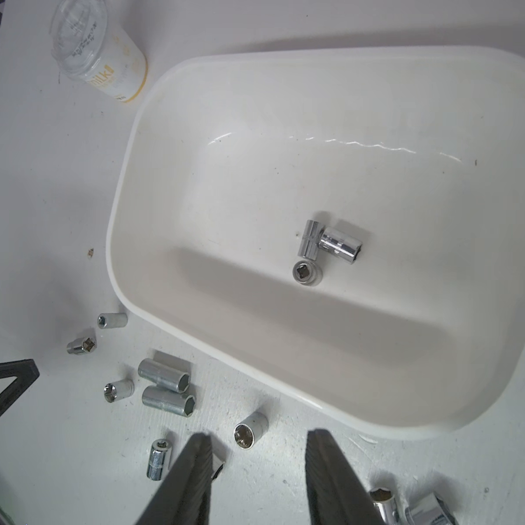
Aiming the end effector at the storage box @ (390, 182) requires, in the camera image, a move up.
The left-right offset of the storage box @ (390, 182) with respect to the end effector is 10 centimeters to the right.
Along the tool axis, the storage box @ (390, 182) sits beyond the tool tip by 13 centimeters.
